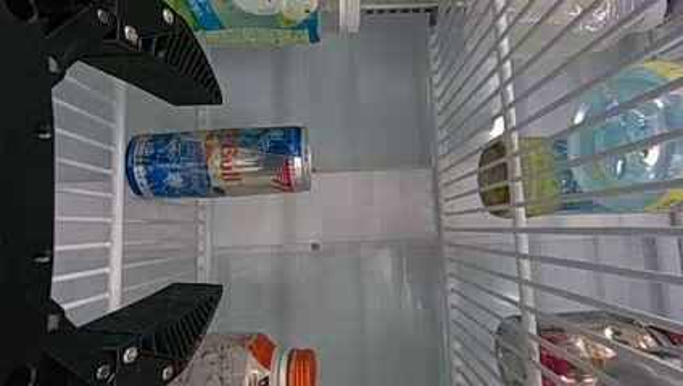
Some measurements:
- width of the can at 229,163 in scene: 4.8 cm.
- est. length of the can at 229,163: 13.2 cm.
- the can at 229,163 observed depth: 25.0 cm.
